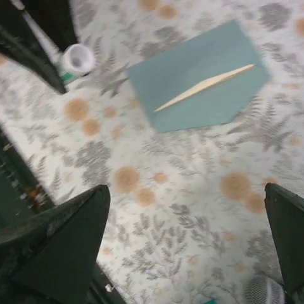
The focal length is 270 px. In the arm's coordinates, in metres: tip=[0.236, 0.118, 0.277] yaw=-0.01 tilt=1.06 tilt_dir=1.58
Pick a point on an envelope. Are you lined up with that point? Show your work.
Envelope: pixel (199, 76)
Spot straight below the gripper: (196, 200)
Error right in the image ~ 0.007 m
Error up in the image ~ 0.209 m
Image right, in the arm's axes = (cos(yaw), sin(yaw)) = (cos(-0.01), sin(-0.01)) = (1.000, -0.010)
Image up, in the arm's axes = (-sin(yaw), cos(yaw)) = (0.010, 1.000)
Move = error right * image right + error up * image up = 0.007 * (1.000, -0.010) + 0.209 * (0.010, 1.000) = (0.009, 0.209) m
Goal = tip + move = (0.236, 0.118) + (0.009, 0.209) = (0.245, 0.327) m
Length of the move = sqrt(0.009**2 + 0.209**2) = 0.209 m
Lined up (within 0.02 m)? 0.209 >= 0.02, so no
